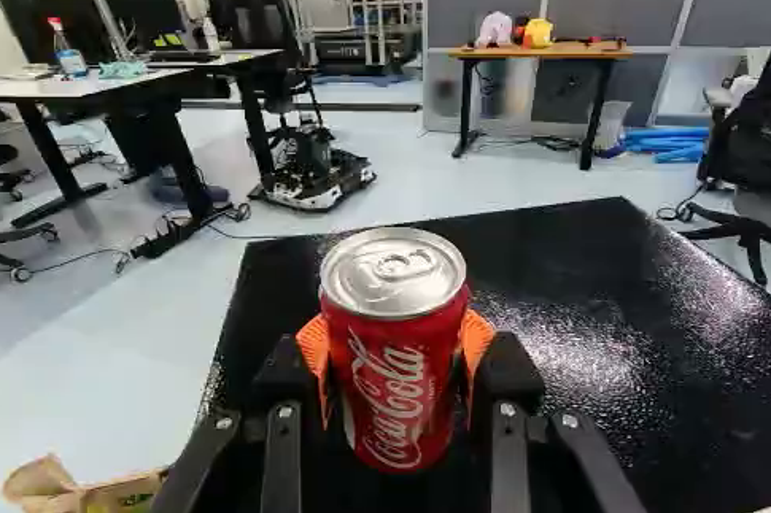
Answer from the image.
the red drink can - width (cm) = 5
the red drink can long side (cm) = 12
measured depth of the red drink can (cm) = 15
